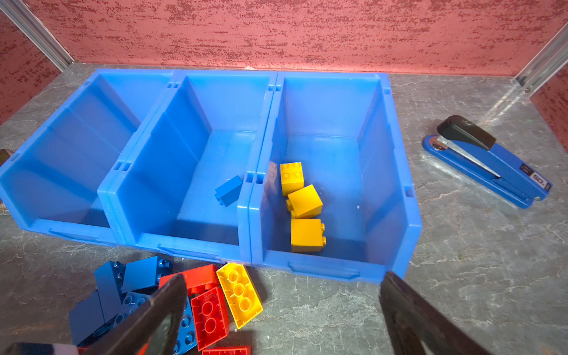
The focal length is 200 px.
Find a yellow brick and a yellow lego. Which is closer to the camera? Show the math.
Yellow brick: at (290, 170), depth ≈ 28.7 cm
Yellow lego: at (241, 295), depth ≈ 23.1 cm
Comparison: 23.1 < 28.7
Closer to the camera: yellow lego
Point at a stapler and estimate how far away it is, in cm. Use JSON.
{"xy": [462, 145], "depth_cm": 29.6}
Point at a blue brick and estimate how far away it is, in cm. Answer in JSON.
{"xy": [227, 191], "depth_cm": 28.6}
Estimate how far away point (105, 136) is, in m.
0.34
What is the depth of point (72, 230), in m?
0.25
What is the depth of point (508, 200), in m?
0.29
